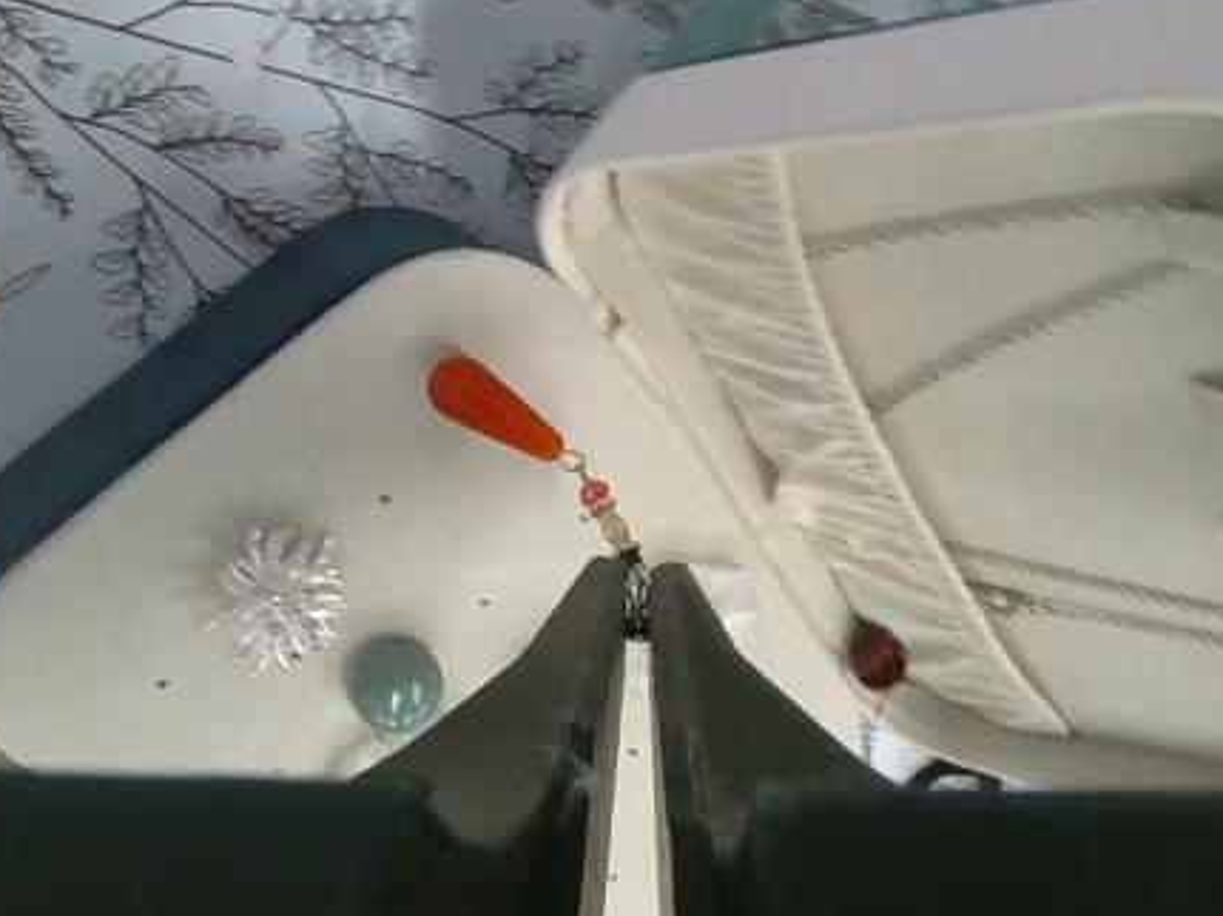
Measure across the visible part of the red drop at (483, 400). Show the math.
Physical size ~ 2.3 cm
Edge pixels: (430, 374), (565, 441)
Size in the image = sqrt((565 - 430)**2 + (441 - 374)**2) = 151 px
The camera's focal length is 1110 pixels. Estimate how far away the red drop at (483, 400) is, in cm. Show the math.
Depth = focal length * physical size / size in the image = 1110 * 2.3 / 151 = 16.9 cm
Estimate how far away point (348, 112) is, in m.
0.168
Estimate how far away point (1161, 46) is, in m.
0.096
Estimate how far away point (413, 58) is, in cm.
16.9
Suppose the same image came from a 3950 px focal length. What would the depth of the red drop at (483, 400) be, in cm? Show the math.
Depth = focal length * physical size / size in the image = 3950 * 2.3 / 151 = 60.2 cm
